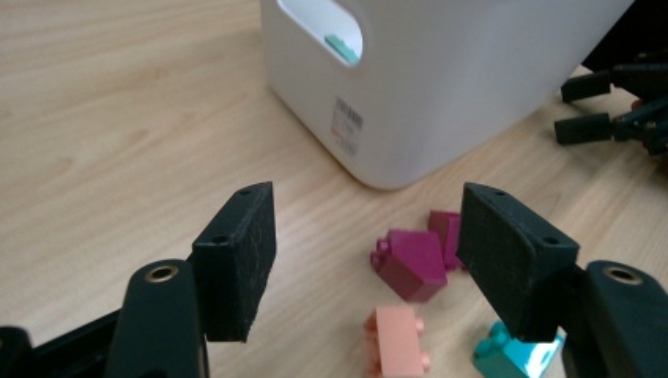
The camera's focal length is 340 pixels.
Depth comparison of the pink brick located at (394, 340) and the magenta brick located at (410, 262): the farther is the magenta brick.
In camera coordinates, pixel (330, 271) has a depth of 20.7cm.
The range offset of pixel (66, 82) beyond pixel (345, 76) is 7.7cm.
Comparing pixel (254, 244) and the teal brick located at (514, 356), the smaller distance from the camera belongs to pixel (254, 244).
The distance from the bin wall located at (441, 87) to the teal brick located at (514, 356) is 13.3cm.
From the camera's viewpoint, the closer of pixel (150, 183) and pixel (285, 350) is pixel (285, 350).
